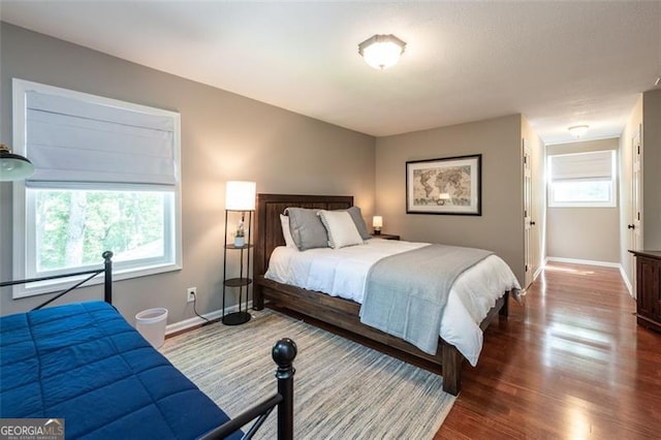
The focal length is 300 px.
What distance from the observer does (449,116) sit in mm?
4066

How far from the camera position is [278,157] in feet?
12.4

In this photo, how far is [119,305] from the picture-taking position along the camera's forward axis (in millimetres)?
2539

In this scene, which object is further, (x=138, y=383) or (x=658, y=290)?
(x=658, y=290)

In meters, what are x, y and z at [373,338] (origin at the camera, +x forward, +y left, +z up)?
(2.45, -0.35, -0.98)

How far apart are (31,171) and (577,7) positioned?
133 inches

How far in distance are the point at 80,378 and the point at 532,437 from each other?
7.00ft

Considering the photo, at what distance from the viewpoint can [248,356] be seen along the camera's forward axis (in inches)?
95.0

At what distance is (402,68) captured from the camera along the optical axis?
2.65 metres

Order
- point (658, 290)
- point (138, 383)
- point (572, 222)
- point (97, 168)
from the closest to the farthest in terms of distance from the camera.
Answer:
1. point (138, 383)
2. point (97, 168)
3. point (658, 290)
4. point (572, 222)

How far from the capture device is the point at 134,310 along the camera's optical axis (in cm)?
262

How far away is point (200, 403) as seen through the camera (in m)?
0.91

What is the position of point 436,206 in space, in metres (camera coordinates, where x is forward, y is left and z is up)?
(4.74, -1.70, 0.22)

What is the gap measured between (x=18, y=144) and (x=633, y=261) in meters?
6.53

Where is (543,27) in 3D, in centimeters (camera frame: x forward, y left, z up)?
(202, -146, 132)

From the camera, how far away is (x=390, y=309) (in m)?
2.27

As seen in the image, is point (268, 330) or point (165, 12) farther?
point (268, 330)

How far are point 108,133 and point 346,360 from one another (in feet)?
8.86

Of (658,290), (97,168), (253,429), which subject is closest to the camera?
(253,429)

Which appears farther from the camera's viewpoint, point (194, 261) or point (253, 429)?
point (194, 261)

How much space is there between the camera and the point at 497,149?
409 cm

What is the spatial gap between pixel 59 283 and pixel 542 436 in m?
3.37

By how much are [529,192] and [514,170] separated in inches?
31.5
